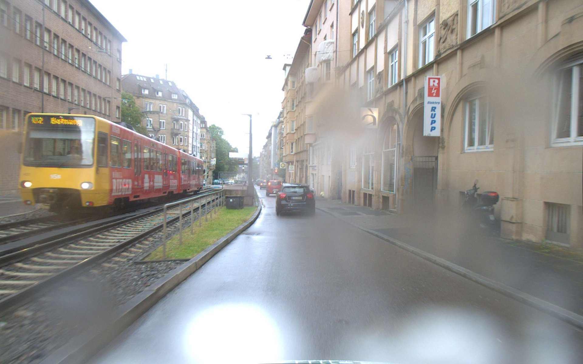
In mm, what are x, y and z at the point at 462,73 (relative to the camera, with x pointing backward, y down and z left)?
(-15211, -3116, -5174)

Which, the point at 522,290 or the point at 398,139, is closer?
the point at 522,290

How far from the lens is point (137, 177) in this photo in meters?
22.2

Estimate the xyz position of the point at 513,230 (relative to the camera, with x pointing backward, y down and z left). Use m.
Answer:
(-11.84, 1.19, -5.23)

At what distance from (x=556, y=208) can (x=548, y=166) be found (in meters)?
0.90

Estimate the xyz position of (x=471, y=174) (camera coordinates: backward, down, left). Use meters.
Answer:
(-14.53, -0.13, -5.18)

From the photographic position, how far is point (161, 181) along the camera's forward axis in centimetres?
2782

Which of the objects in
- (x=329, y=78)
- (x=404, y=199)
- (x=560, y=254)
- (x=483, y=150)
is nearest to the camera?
(x=560, y=254)

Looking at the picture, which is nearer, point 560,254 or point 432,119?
point 560,254

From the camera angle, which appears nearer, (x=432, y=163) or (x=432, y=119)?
(x=432, y=119)

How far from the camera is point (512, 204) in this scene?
11838mm

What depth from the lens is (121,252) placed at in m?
10.2

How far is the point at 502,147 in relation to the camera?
1276cm

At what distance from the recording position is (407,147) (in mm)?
20478

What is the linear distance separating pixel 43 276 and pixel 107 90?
52.1 metres

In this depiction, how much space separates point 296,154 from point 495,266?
6069 cm

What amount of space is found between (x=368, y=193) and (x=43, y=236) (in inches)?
702

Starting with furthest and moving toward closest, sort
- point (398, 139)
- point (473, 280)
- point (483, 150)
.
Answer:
point (398, 139) > point (483, 150) > point (473, 280)

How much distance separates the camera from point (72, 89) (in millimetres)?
45297

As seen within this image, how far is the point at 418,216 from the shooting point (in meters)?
19.1

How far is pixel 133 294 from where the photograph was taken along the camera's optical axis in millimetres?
6143

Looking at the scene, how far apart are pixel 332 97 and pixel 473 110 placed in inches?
990

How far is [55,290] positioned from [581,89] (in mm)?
11455
